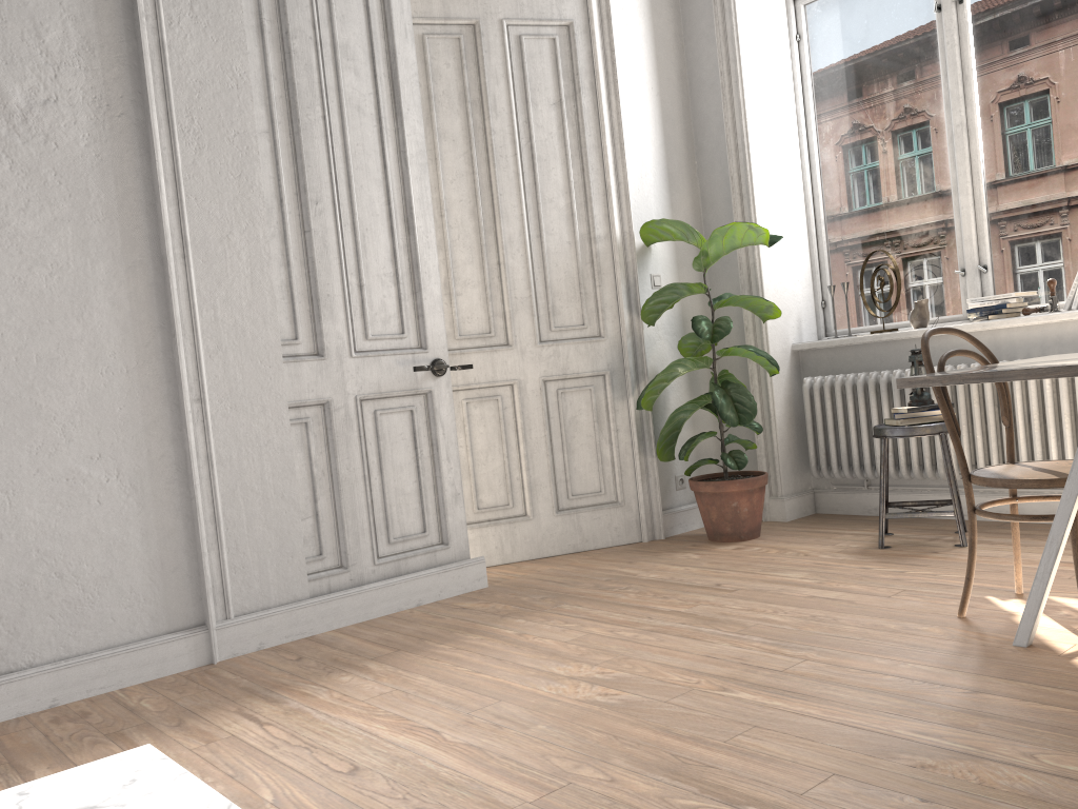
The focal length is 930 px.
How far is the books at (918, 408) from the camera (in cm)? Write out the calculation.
Edge pixels: (891, 411), (938, 406)
True size ≈ 21.0 cm
Size in pixels = √((938 - 891)² + (411 - 406)²) = 47 px
Distance from the camera = focal length × true size / size in pixels = 930 × 21.0 / 47 = 415.5 cm
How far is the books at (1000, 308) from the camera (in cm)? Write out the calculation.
Edge pixels: (968, 308), (1023, 308)
True size ≈ 25.5 cm
Size in pixels = 1023 - 968 = 55 px
Distance from the camera = focal length × true size / size in pixels = 930 × 25.5 / 55 = 431.2 cm
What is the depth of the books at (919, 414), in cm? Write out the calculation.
Edge pixels: (889, 418), (941, 416)
True size ≈ 23.4 cm
Size in pixels = √((941 - 889)² + (418 - 416)²) = 52 px
Distance from the camera = focal length × true size / size in pixels = 930 × 23.4 / 52 = 418.5 cm
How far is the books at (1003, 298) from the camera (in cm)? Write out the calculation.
Edge pixels: (967, 302), (1038, 296)
True size ≈ 33.6 cm
Size in pixels = √((1038 - 967)² + (302 - 296)²) = 71 px
Distance from the camera = focal length × true size / size in pixels = 930 × 33.6 / 71 = 440.1 cm
